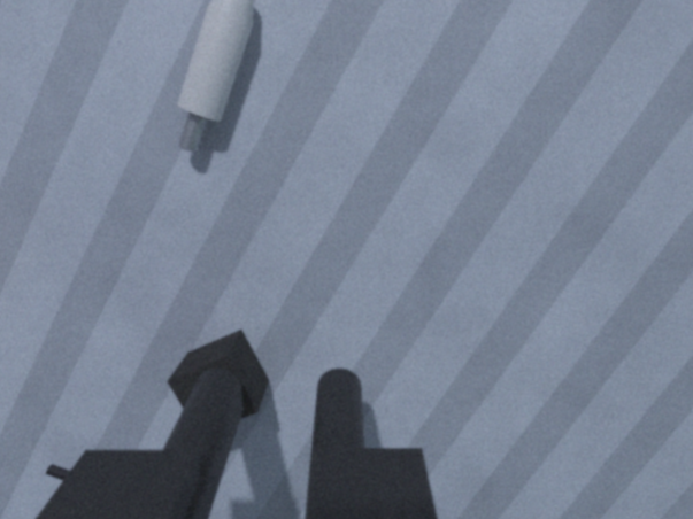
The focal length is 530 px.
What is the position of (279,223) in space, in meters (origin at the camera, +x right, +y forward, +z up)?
(-0.020, 0.164, 0.011)

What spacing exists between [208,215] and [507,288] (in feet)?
0.314

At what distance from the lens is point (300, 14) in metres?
0.148

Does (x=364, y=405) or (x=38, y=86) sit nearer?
(x=38, y=86)

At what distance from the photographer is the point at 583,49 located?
0.488ft

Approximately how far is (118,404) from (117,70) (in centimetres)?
10.8

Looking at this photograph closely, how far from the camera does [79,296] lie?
17.2cm

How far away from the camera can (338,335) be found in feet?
0.568

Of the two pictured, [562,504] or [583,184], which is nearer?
[583,184]

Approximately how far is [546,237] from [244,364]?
0.329ft

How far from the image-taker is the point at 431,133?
6.13 inches

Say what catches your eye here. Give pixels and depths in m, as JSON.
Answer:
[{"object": "plug", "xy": [215, 61], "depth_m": 0.141}, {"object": "block", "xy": [228, 358], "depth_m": 0.154}]

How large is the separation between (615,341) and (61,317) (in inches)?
7.06

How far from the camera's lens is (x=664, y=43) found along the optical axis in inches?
5.81

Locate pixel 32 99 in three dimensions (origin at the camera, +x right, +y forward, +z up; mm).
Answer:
(-91, 156, 47)

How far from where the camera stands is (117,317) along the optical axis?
173 millimetres

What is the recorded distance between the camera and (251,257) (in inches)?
6.57
